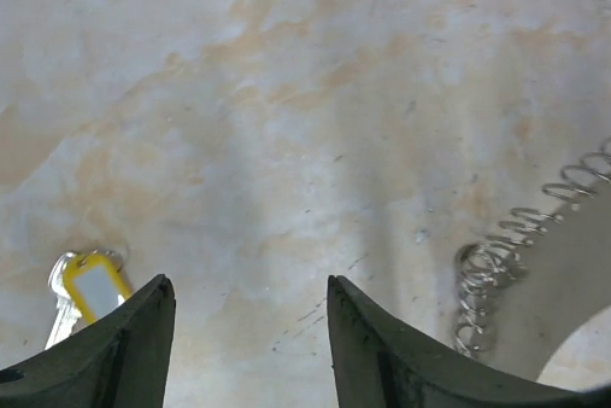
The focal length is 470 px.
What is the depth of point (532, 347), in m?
0.270
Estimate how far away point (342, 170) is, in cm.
23.2
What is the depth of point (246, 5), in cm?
21.4
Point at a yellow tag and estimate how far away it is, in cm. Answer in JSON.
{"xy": [93, 281], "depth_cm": 20.1}
